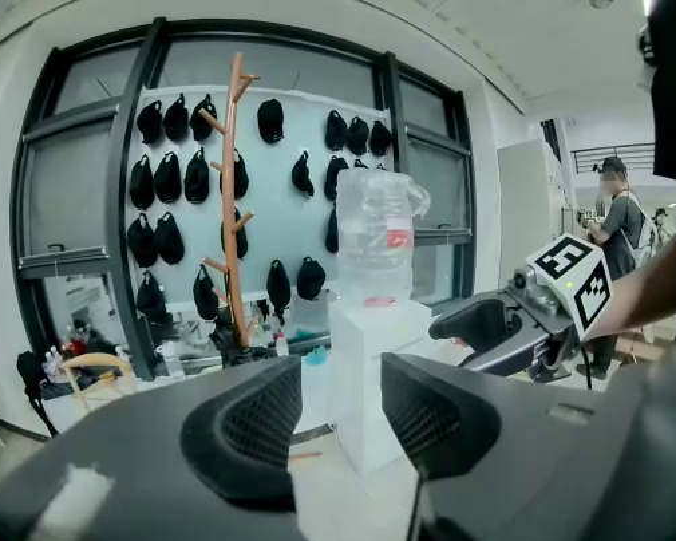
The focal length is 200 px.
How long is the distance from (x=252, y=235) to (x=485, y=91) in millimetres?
2426

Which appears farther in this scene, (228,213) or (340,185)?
(340,185)

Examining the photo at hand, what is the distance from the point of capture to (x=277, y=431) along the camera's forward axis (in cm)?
8.2

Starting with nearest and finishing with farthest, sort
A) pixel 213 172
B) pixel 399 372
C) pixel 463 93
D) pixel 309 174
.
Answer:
pixel 399 372
pixel 213 172
pixel 309 174
pixel 463 93

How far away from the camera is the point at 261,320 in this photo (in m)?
1.30

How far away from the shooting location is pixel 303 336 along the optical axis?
1.39 metres

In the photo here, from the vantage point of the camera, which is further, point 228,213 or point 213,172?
point 213,172

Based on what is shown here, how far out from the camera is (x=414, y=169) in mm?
1372

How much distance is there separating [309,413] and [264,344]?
0.46 meters

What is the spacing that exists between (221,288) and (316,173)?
0.86m

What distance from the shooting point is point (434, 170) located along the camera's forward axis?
4.801 ft

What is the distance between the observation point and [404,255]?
2.106 feet

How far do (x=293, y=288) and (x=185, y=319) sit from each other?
2.425 feet

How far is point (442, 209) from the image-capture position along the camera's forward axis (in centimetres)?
155.8

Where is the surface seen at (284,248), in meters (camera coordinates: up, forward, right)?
(0.124, 1.128, -0.306)

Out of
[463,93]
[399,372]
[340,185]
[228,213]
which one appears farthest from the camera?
[463,93]

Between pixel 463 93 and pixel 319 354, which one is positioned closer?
pixel 319 354

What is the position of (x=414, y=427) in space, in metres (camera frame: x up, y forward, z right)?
(-0.067, 0.071, 0.031)

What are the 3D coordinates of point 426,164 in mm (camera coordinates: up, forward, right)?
(855, 1414, 712)

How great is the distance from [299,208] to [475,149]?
1789 millimetres

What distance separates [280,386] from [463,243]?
2044 millimetres

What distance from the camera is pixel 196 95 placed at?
761 mm

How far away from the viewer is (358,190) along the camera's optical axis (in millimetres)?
602
